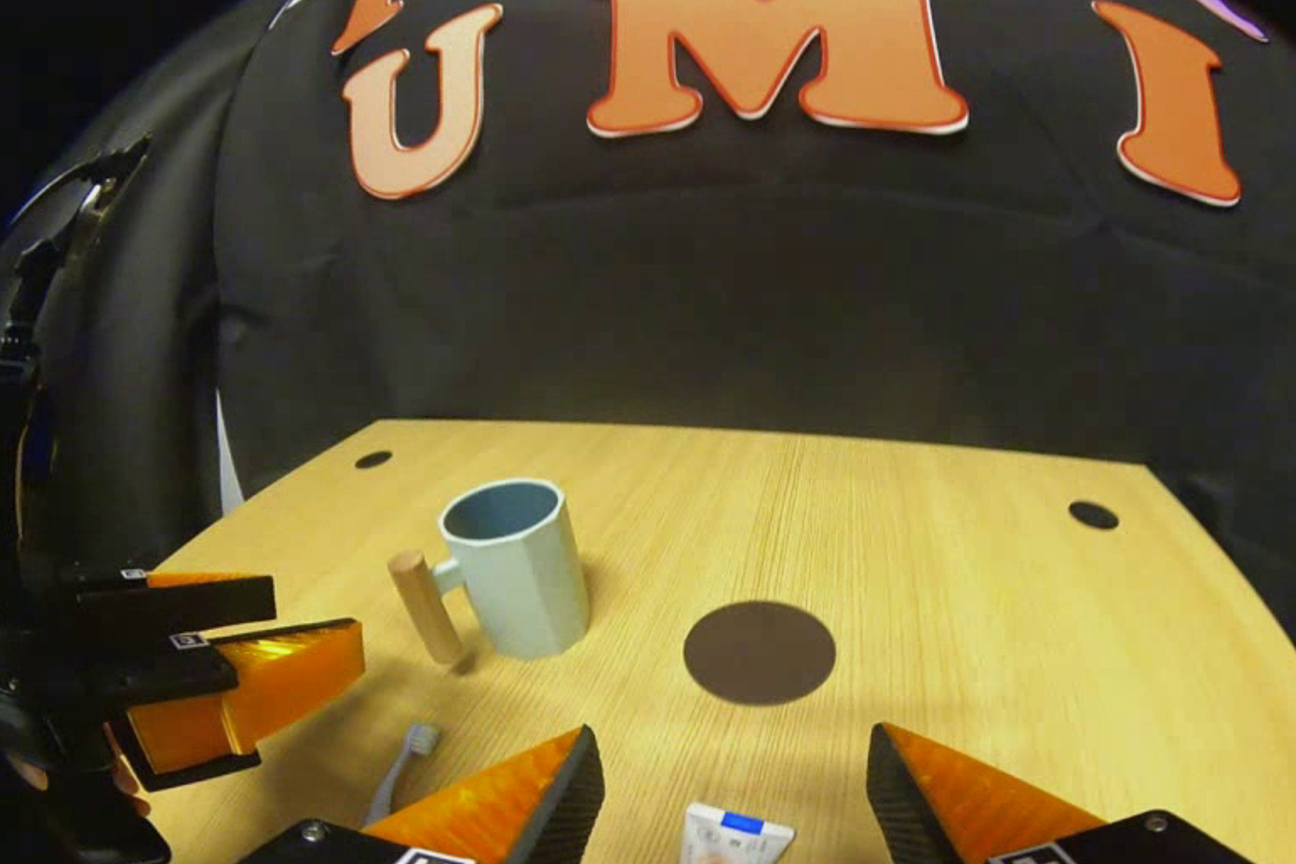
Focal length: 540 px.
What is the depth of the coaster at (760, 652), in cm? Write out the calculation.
Actual size ≈ 10.1 cm
Opposite edges: (683, 654), (835, 654)
Apparent size = 835 − 683 = 152 px
Distance = focal length × actual size / apparent size = 540 × 10.1 / 152 = 35.9 cm
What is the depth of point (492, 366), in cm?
66.6
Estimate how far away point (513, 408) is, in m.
0.711
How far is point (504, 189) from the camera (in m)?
0.493
